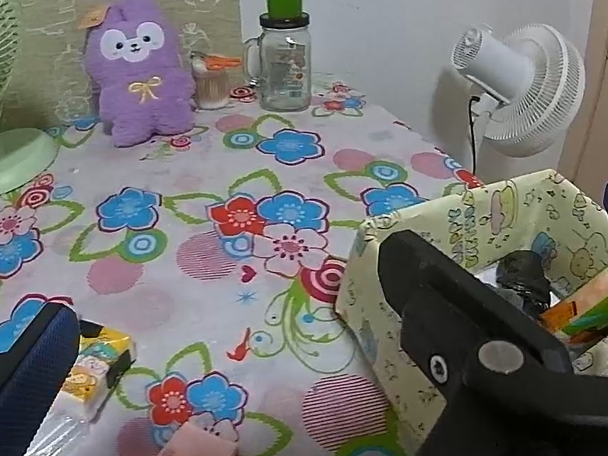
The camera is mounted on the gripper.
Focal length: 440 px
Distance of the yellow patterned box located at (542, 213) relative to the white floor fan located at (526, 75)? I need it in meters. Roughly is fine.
0.55
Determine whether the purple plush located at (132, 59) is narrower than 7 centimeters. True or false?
False.
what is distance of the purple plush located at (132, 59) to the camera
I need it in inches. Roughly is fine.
22
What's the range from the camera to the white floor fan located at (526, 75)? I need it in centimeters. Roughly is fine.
73
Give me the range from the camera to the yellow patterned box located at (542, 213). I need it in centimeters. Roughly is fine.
32
